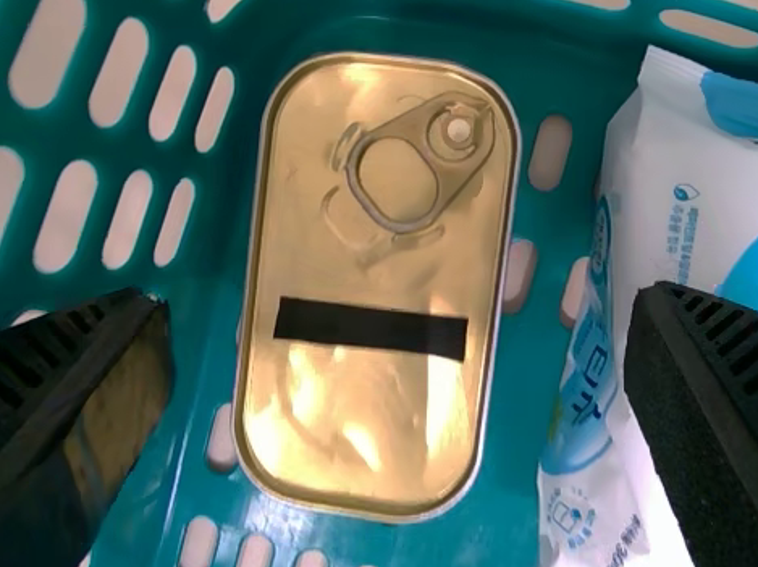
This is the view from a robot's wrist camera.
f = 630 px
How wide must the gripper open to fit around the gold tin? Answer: About 5.6 cm.
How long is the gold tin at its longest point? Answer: About 10.1 cm.
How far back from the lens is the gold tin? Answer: About 14.1 cm.
